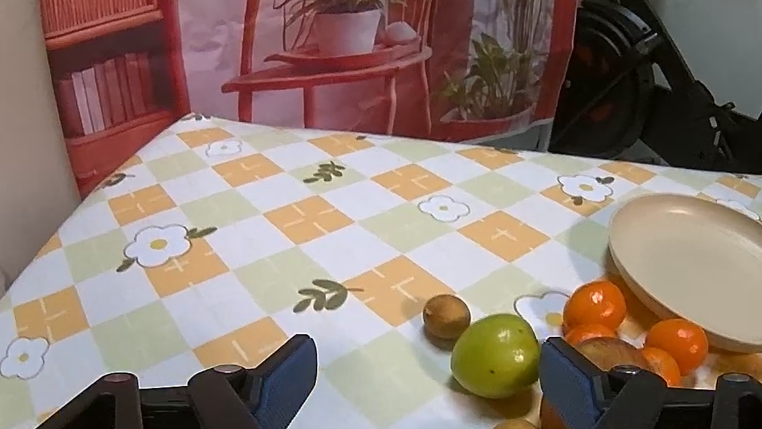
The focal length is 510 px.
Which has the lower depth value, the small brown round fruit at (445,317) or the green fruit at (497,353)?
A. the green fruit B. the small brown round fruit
A
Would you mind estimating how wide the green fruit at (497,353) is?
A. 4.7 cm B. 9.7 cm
A
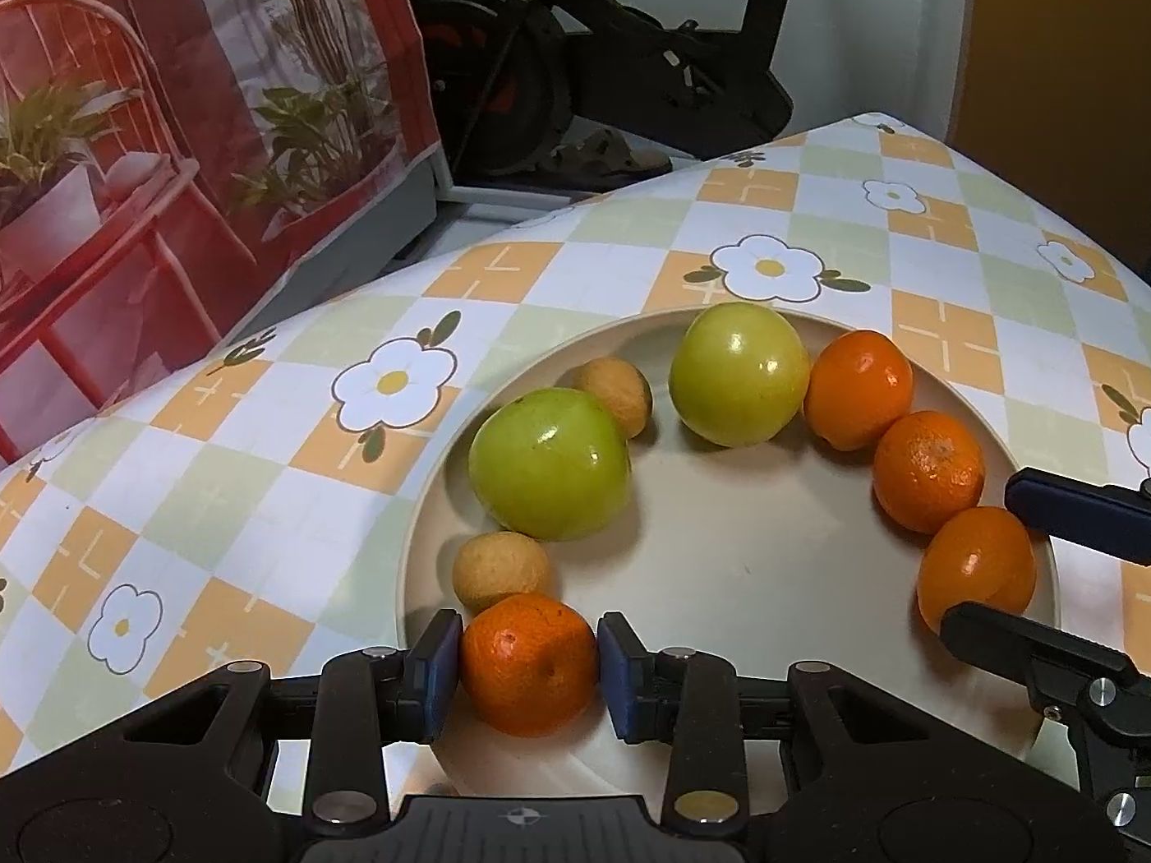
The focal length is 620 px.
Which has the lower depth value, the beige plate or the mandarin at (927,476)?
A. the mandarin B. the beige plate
A
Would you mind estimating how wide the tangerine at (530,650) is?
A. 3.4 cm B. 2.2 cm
A
